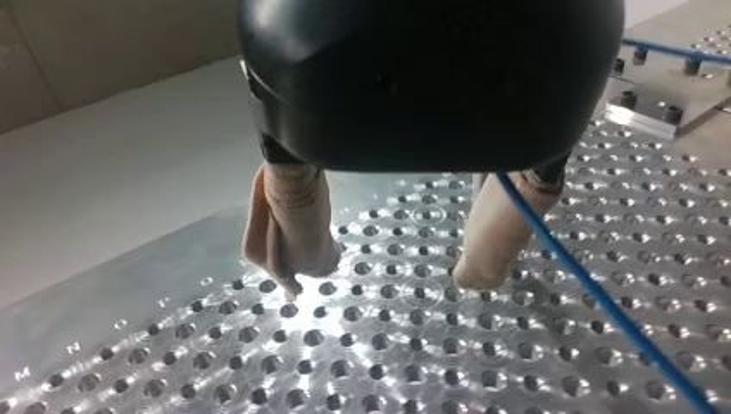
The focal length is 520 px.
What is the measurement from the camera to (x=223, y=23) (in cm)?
246.1

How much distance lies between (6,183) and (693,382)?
2.094 metres

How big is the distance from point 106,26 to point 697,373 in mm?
2474

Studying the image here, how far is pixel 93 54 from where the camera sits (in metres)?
2.185

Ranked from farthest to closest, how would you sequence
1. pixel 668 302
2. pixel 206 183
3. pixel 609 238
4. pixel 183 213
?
pixel 206 183
pixel 183 213
pixel 609 238
pixel 668 302

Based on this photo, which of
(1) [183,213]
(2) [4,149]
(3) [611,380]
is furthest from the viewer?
(2) [4,149]

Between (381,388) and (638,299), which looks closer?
(381,388)

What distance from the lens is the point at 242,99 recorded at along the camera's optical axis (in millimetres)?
2150

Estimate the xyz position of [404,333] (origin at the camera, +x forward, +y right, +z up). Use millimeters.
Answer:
(214, 13, -45)

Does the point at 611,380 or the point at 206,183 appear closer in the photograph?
the point at 611,380

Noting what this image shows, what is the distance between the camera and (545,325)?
0.693ft

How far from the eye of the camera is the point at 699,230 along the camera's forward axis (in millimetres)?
247

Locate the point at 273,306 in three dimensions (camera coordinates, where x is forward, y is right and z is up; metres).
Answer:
(0.233, -0.044, -0.037)

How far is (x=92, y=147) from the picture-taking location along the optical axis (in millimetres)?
1930

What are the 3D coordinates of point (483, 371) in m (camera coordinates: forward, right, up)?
(0.196, 0.042, -0.055)

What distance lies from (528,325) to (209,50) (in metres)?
2.556

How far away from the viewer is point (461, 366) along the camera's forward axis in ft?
0.653

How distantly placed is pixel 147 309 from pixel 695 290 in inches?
9.32

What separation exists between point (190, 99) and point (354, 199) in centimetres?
210.4

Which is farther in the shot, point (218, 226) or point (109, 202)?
point (109, 202)

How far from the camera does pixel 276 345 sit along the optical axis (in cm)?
21.5

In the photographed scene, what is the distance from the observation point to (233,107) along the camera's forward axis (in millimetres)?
2097

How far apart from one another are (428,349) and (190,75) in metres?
2.466
